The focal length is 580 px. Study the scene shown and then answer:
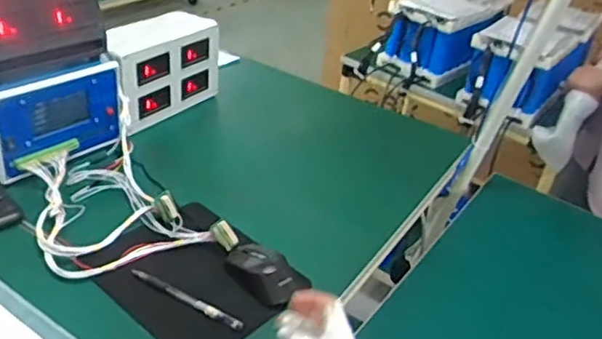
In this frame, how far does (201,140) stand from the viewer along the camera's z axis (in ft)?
3.566

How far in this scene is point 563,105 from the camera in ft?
3.875

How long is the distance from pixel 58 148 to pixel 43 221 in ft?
0.474

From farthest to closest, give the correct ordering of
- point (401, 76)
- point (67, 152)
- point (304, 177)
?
point (401, 76) > point (304, 177) > point (67, 152)

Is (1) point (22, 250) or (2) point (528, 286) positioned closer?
(1) point (22, 250)

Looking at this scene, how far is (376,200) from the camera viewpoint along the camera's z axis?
3.288 ft

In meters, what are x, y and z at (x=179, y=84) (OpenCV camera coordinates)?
(-0.218, -0.152, 1.048)

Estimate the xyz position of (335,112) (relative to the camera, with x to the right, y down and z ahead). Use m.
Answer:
(0.068, -0.113, 1.150)

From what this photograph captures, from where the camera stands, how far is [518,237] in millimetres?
1133

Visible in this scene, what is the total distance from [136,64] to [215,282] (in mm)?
412

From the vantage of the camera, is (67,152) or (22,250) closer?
(22,250)

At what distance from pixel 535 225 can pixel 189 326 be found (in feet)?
2.416

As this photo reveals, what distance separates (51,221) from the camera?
0.766 meters

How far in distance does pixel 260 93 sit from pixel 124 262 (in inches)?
20.89

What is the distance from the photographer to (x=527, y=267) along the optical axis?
3.724 ft

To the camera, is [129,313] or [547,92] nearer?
[129,313]

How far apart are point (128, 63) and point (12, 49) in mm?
180

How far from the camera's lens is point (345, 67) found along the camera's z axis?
4.846 feet

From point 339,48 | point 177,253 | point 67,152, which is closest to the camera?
point 177,253

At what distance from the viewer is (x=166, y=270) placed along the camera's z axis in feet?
2.406

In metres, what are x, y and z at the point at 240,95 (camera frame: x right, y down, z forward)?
(-0.121, -0.147, 1.163)

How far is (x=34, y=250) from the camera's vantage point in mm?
721

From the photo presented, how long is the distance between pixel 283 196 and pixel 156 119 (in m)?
0.263
